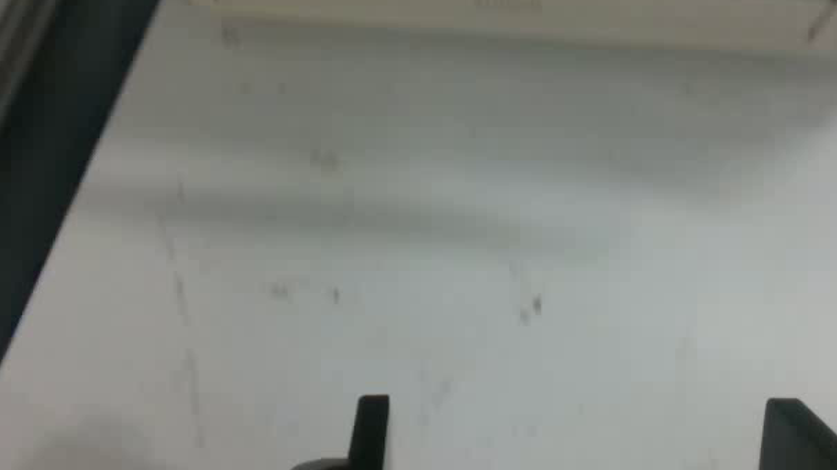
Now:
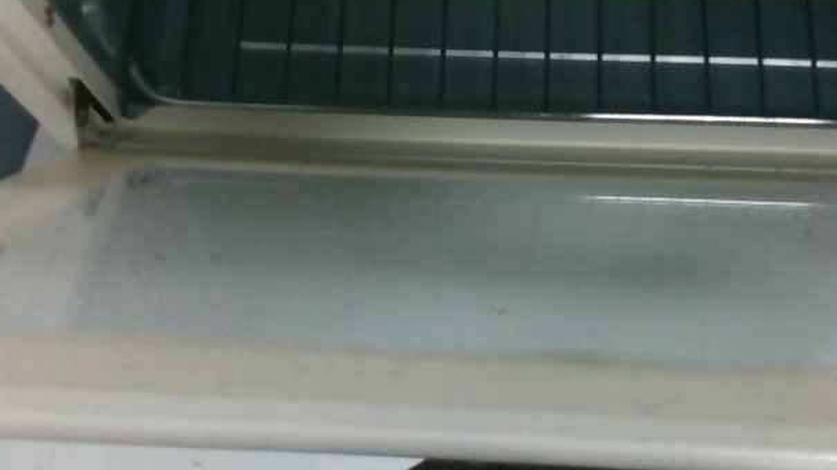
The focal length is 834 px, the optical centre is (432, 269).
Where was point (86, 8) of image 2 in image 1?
out of view
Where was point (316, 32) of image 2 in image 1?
out of view
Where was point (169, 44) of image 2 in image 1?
out of view
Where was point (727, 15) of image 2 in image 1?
out of view
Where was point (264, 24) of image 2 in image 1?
out of view
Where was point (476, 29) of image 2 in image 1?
out of view
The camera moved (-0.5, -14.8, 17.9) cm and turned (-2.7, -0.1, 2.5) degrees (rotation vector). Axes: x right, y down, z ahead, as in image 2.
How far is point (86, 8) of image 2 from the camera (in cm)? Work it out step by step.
Same point in image 1: out of view, so can't triangulate
Depth by eye ≈ 33.1 cm
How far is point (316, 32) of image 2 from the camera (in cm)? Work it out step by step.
Same point in image 1: out of view, so can't triangulate
Depth by eye ≈ 40.2 cm
